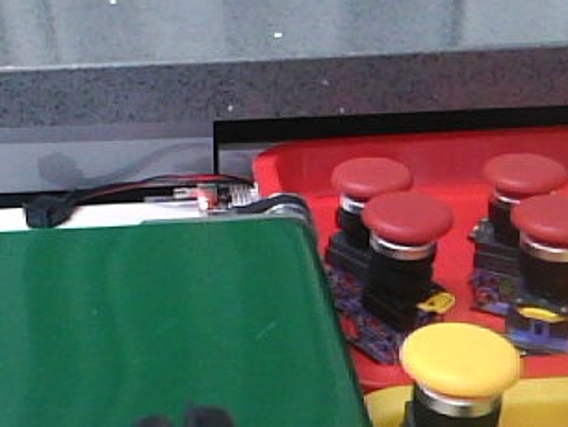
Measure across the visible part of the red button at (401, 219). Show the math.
Physical size ≈ 3.7 cm
Endpoints: (362, 219), (451, 219)
Size in pixels = 451 − 362 = 89 px
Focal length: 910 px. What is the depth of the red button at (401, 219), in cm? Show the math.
Depth = focal length × physical size / size in pixels = 910 × 3.7 / 89 = 37.8 cm
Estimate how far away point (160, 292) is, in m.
0.363
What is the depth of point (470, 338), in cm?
31.2
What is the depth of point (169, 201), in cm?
59.6
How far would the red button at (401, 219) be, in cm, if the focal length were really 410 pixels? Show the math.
Depth = focal length × physical size / size in pixels = 410 × 3.7 / 89 = 17.0 cm
